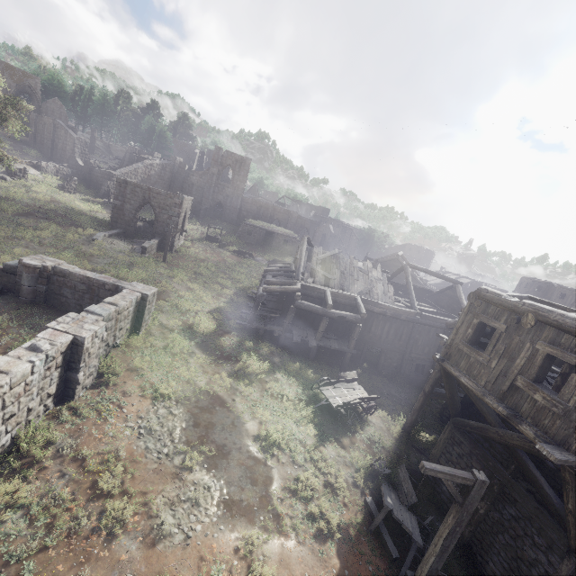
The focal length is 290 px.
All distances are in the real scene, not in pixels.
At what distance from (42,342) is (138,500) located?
5202 millimetres

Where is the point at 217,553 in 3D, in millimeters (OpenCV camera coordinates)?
(-1825, 6848, 7441)

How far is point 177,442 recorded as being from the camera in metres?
10.0

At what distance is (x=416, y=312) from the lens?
2123 cm

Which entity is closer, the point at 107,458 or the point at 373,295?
the point at 107,458

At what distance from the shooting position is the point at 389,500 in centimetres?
1006

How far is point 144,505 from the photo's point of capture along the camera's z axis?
7.86 metres

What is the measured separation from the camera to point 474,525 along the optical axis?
404 inches

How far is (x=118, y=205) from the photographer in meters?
27.2

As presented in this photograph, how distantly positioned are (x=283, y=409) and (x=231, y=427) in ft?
9.61

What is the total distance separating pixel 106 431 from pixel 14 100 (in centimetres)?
2095

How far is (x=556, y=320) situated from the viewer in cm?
775

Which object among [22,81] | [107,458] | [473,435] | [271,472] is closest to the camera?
[107,458]

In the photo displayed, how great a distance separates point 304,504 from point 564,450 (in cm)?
748

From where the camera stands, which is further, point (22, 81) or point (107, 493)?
point (22, 81)

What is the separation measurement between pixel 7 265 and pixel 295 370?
1520cm

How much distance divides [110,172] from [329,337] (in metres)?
36.7

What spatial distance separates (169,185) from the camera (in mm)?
45594

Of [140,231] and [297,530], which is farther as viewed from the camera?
[140,231]

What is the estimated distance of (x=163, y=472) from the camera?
8.88 meters

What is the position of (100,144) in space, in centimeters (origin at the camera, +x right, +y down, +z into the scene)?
(-4508, -3449, 6919)

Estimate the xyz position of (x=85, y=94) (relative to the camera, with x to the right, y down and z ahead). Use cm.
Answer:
(-5223, -4992, 7412)

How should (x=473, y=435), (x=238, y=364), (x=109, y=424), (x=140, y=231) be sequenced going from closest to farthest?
(x=109, y=424) < (x=473, y=435) < (x=238, y=364) < (x=140, y=231)
